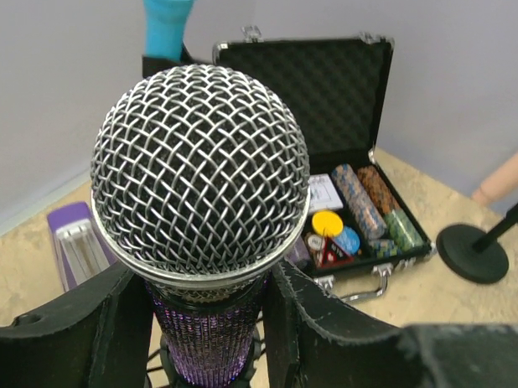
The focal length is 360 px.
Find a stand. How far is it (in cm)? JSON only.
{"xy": [470, 251], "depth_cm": 58.1}
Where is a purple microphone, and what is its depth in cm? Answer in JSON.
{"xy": [199, 174], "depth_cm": 6.7}
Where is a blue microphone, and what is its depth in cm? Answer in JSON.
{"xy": [164, 31], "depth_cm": 31.2}
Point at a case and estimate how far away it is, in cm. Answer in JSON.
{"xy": [325, 74], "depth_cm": 58.4}
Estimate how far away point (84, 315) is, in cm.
7.5
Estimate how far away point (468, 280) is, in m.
0.56
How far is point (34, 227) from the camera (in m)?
0.56
